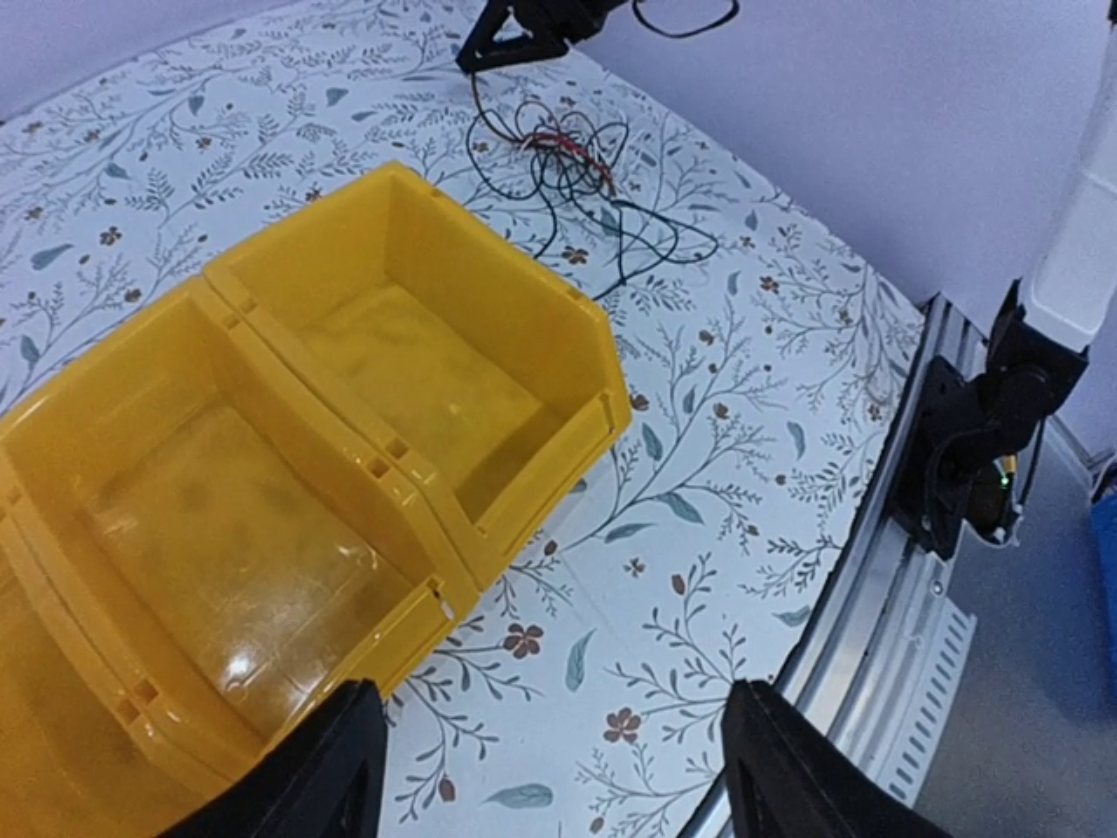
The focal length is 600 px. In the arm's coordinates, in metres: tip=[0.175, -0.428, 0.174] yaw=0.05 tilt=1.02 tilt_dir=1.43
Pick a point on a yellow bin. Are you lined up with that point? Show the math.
Yellow bin: pixel (456, 353)
Going straight down, the gripper lands at: (439, 722)
Offset right in the image: about -0.005 m (measured parallel to the ground, though from here the point appears right of the landing spot)
Offset up in the image: about 0.192 m
Image right, in the arm's axes = (cos(yaw), sin(yaw)) = (cos(0.05), sin(0.05)) = (0.999, 0.050)
Image up, in the arm's axes = (-sin(yaw), cos(yaw)) = (-0.050, 0.999)
Move = offset right * image right + offset up * image up = -0.005 * (0.999, 0.050) + 0.192 * (-0.050, 0.999) = (-0.015, 0.192) m
Goal = tip + move = (0.175, -0.428) + (-0.015, 0.192) = (0.160, -0.236) m
Length of the move = sqrt((-0.015)^2 + 0.192^2) = 0.193 m
Lined up (within 0.02 m)? 0.193 >= 0.02, so no
